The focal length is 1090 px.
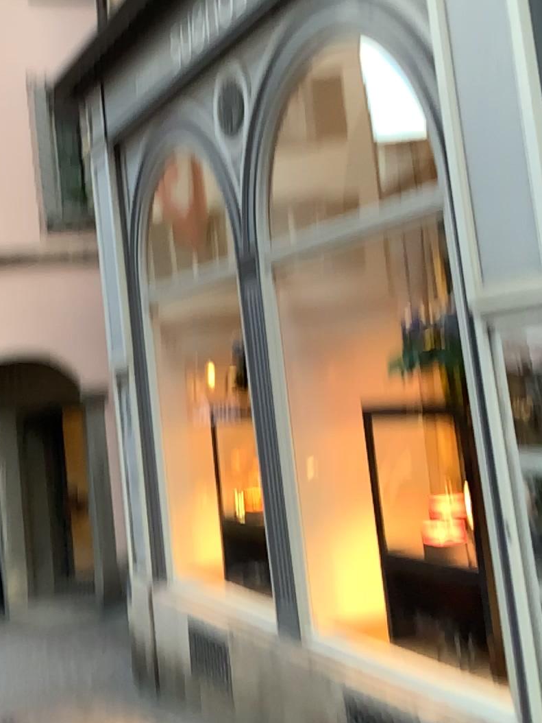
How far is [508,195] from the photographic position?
383 cm

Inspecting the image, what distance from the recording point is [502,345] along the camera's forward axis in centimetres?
394

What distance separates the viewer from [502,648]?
4.21m

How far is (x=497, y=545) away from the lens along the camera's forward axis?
4.04 m

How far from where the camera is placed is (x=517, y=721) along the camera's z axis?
4228mm

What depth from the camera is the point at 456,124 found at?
13.3 ft
